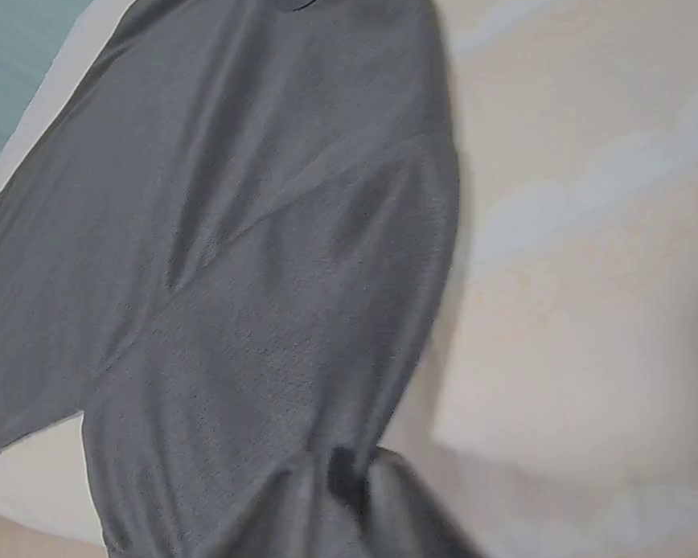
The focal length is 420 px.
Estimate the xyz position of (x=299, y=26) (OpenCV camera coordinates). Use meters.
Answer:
(-0.025, -0.130, 0.190)

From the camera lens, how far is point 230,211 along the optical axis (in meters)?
0.161

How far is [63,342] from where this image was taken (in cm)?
21.7

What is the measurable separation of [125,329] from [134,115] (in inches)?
7.35

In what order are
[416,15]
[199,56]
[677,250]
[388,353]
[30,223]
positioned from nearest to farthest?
[677,250] < [388,353] < [416,15] < [199,56] < [30,223]

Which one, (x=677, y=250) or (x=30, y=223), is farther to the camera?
(x=30, y=223)

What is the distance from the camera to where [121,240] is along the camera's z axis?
0.700ft

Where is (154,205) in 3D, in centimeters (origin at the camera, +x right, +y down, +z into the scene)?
(-10.2, -3.7, 20.2)

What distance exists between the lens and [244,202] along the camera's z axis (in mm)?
159

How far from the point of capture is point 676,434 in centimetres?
7.2

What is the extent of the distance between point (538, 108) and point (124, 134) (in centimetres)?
28.4

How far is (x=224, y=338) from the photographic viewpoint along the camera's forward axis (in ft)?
0.507

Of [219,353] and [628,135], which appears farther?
[219,353]

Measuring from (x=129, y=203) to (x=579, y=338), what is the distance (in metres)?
0.236

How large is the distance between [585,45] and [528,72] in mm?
20

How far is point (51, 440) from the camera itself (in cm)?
19.5

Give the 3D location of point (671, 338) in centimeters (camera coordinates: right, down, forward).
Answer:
(6.8, 1.4, 7.6)

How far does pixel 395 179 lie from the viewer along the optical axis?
0.388 ft

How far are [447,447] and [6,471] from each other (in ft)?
1.030

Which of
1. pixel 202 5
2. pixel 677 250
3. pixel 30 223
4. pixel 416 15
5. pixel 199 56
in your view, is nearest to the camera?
pixel 677 250

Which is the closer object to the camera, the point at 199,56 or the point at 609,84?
the point at 609,84

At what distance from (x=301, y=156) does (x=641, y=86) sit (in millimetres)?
114

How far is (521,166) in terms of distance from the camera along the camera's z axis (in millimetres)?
106
